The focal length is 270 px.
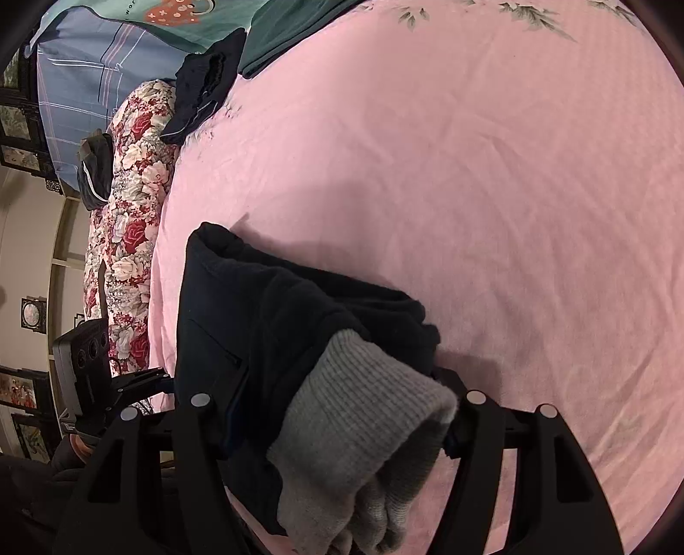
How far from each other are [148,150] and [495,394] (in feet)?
2.275

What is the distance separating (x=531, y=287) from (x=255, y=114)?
32.1 cm

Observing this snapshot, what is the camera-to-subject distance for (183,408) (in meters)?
0.064

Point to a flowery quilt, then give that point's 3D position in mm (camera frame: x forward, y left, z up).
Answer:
(132, 205), at (427, 455, 158)

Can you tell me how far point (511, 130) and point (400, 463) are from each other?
0.500 feet

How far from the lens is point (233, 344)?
12.4 centimetres

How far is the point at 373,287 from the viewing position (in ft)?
0.422

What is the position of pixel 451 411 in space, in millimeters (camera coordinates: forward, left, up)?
(63, -31, -37)

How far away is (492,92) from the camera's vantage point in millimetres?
105

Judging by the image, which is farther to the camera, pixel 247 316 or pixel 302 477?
pixel 247 316

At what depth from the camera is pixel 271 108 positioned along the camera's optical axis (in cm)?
24.2

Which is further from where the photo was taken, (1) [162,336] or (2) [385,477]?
(1) [162,336]

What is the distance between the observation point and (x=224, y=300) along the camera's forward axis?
0.131 m

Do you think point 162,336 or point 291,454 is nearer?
point 291,454

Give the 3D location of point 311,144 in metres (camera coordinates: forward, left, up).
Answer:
(0.190, 0.024, 0.104)

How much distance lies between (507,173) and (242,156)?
0.264 metres

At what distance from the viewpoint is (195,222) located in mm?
322

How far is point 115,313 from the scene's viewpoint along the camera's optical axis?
0.409m
